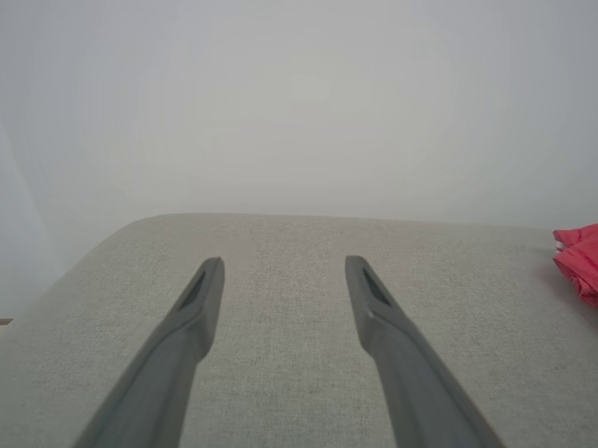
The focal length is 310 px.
From where the camera is, is point (524, 36) the more distant one compared to point (164, 356)? Answer in JSON. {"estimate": true}
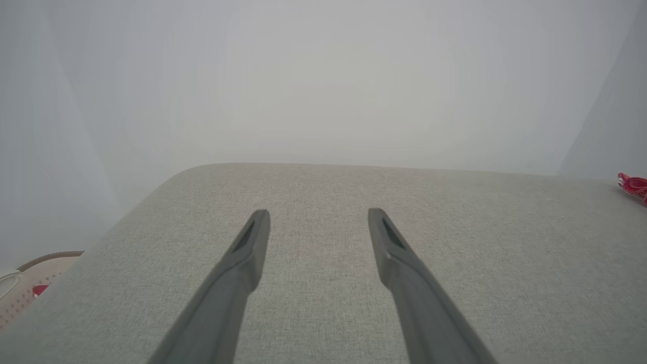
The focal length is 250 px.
From where the camera is, is point (75, 19) the more distant one compared to point (349, 253)? Answer in JSON. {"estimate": true}
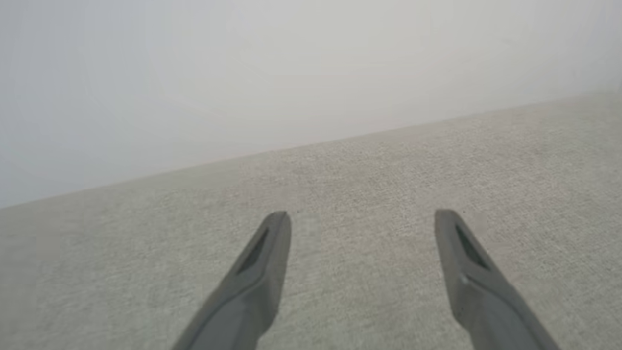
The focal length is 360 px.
From where the camera is, is point (488, 209) the more distant one compared to point (615, 268)? Answer in JSON. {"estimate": true}
